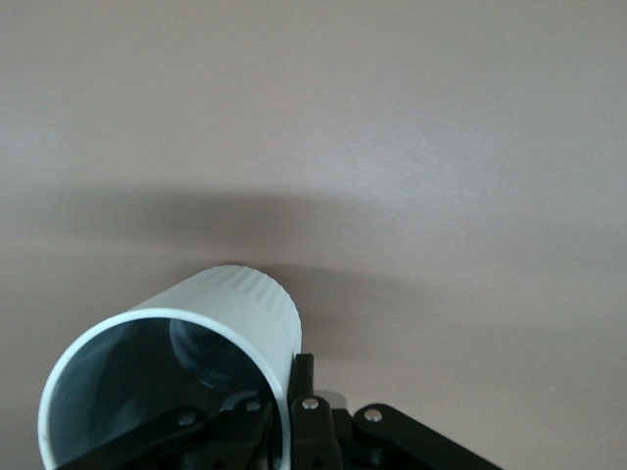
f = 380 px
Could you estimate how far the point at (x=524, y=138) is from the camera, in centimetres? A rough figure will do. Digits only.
22
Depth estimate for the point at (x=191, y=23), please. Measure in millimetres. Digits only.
216
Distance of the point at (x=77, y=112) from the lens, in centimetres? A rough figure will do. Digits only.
22
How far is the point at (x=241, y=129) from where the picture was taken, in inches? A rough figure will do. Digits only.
9
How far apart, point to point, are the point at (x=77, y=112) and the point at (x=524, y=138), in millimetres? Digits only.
265
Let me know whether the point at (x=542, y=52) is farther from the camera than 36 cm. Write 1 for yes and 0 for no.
0
